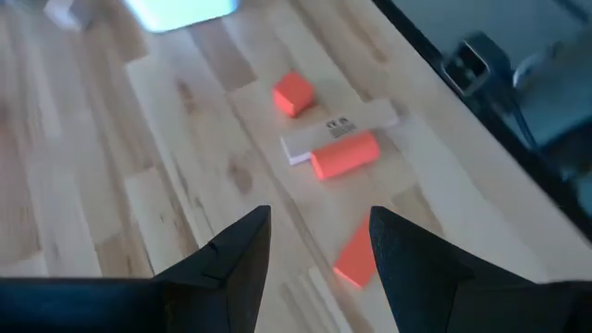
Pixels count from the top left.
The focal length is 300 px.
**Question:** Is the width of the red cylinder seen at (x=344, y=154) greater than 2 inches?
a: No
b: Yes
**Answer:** a

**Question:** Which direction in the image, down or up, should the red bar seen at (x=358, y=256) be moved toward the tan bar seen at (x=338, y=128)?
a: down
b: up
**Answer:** b

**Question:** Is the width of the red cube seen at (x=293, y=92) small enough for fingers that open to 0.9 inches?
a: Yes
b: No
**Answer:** b

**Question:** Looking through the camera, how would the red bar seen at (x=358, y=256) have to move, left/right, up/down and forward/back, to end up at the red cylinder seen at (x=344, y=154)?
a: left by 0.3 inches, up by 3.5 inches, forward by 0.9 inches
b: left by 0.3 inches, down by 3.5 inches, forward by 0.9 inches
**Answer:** a

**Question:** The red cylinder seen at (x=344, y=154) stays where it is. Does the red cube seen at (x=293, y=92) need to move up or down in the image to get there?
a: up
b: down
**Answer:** b

